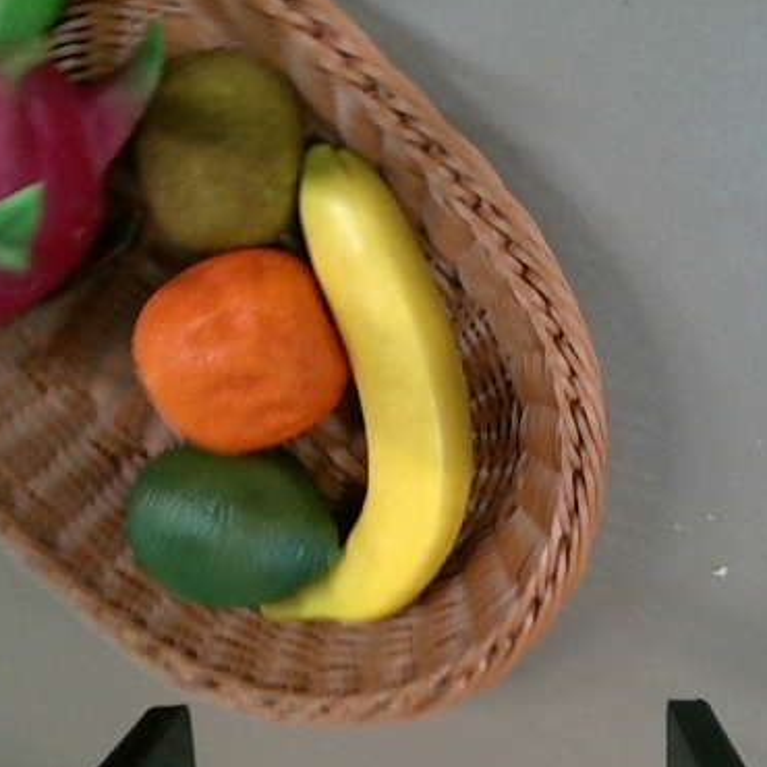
**Question:** Consider two statements: the green fruit seen at (233, 531) is to the right of the banana seen at (384, 299), and the green fruit seen at (233, 531) is to the left of the banana seen at (384, 299). Which statement holds, the second claim or the first claim?
**Answer:** the second claim

**Question:** Does a push to the left in the image carry the green fruit seen at (233, 531) away from or toward the banana seen at (384, 299)?
**Answer:** away from

